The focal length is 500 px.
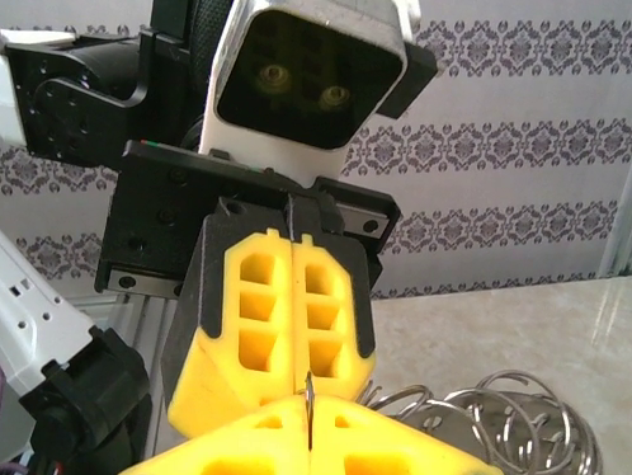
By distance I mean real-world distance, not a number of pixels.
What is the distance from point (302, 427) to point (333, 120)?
100 millimetres

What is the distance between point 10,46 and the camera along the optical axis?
0.807ft

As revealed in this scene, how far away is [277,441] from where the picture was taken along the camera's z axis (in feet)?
0.240

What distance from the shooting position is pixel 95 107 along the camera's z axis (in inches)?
8.98

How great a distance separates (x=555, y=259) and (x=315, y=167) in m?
0.777

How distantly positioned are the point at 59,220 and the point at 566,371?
679mm

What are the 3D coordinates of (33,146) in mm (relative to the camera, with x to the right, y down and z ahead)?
(-148, -48, 257)

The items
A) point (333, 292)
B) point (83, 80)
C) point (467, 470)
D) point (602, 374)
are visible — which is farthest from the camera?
point (602, 374)

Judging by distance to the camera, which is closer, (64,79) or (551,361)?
(64,79)

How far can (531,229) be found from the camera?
803mm

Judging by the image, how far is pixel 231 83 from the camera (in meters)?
0.141

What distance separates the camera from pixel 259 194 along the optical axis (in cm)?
15.9

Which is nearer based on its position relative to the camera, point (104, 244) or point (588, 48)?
point (104, 244)

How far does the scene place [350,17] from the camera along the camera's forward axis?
0.124 metres

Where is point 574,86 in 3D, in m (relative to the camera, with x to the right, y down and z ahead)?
(0.365, -0.213, 0.703)

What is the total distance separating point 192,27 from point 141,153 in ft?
0.306

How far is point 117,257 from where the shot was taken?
0.169 m

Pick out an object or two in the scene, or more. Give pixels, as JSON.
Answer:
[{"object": "rings", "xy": [519, 426]}]
